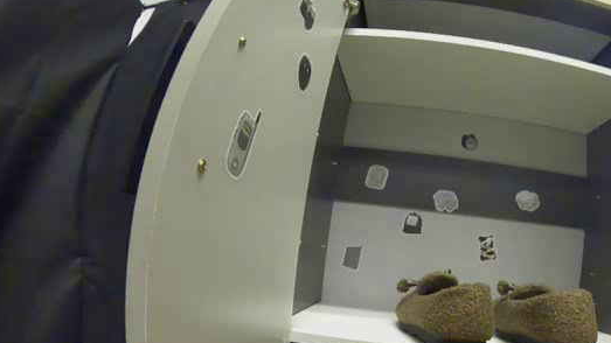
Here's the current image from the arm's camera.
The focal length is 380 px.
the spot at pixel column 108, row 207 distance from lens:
97.9 cm
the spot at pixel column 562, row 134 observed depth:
63.0 cm
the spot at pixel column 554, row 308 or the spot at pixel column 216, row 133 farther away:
the spot at pixel column 554, row 308
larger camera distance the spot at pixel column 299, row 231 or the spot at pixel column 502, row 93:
the spot at pixel column 502, row 93
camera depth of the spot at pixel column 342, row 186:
71.4 cm
